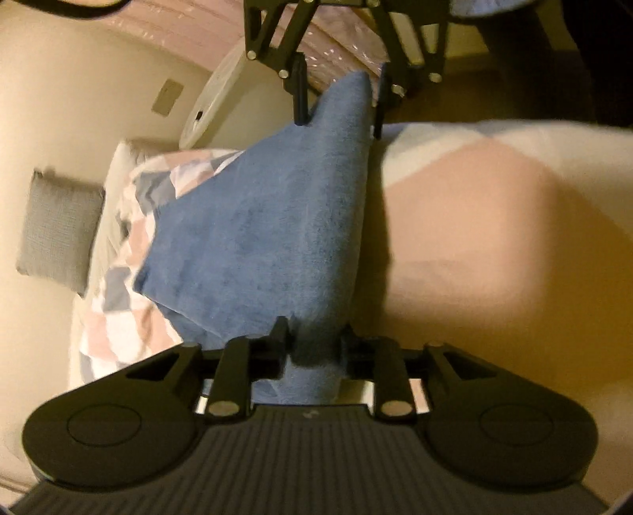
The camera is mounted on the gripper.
Report the depth value at the spot at <508, 383>. (Unit: inches) Just the number.
Answer:
2.4
Report the depth value at the spot at <285, 249>. (Unit: inches) Just the number.
Answer:
7.9
Report the depth value at the spot at <120, 286>. (Unit: inches) Just the number.
Answer:
23.1
Report the depth value at the spot at <193, 473>. (Unit: inches) Just the number.
Answer:
1.6
Report the depth value at the spot at <117, 281>. (Unit: inches) Just the number.
Answer:
23.8
Report the depth value at the spot at <479, 218>. (Unit: inches) Just the number.
Answer:
4.5
